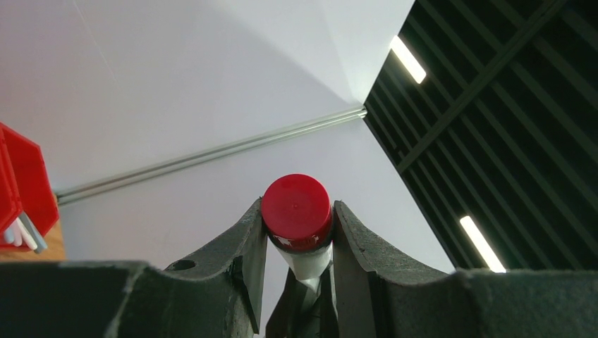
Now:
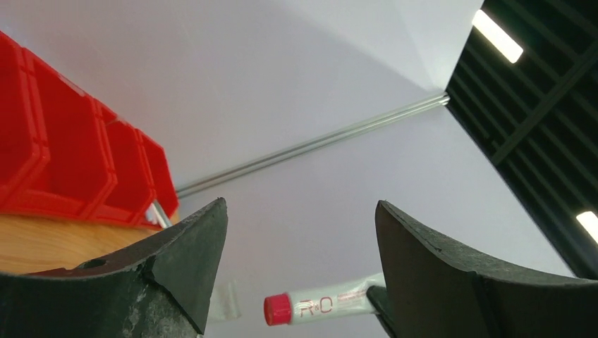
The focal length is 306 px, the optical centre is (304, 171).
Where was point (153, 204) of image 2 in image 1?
[19, 220]
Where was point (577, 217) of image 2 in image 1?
[460, 221]
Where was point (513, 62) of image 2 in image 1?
[419, 82]
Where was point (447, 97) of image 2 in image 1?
[365, 111]
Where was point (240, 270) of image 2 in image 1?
hidden
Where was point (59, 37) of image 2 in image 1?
out of view
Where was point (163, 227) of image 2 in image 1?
[33, 247]
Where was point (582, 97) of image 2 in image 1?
[468, 120]
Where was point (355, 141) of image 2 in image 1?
[276, 148]
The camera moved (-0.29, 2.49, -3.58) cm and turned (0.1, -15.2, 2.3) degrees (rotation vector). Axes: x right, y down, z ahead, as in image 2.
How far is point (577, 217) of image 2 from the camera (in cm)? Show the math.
Same point in image 1: (460, 221)
Lens distortion: small
Corrected for the turn = (460, 221) rotated by (-0.1, 15.2, -2.3) degrees = (584, 222)
Parallax in x = 584 - 577 = 7 px, too small to triangulate
Depth by eye ~ 200.9 cm
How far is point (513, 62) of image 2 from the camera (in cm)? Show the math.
Same point in image 1: (419, 82)
Lens distortion: small
Corrected for the turn = (419, 82) rotated by (-0.1, 15.2, -2.3) degrees = (520, 62)
Parallax in x = 520 - 513 = 7 px, too small to triangulate
Depth by eye ~ 208.8 cm
